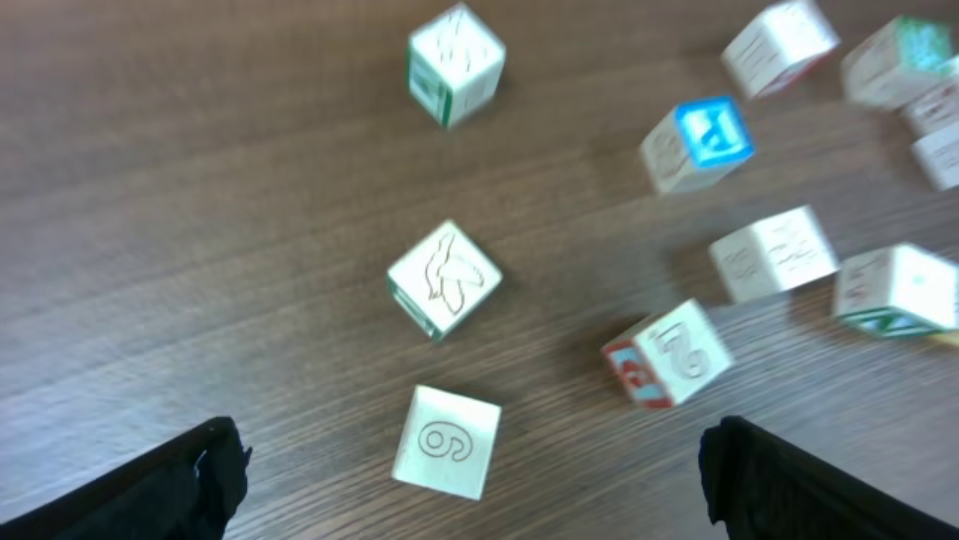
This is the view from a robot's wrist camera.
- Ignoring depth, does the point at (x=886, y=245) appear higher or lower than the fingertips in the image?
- higher
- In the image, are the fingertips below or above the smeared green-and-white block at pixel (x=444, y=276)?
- below
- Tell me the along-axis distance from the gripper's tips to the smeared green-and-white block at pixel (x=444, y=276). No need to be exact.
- 3 in
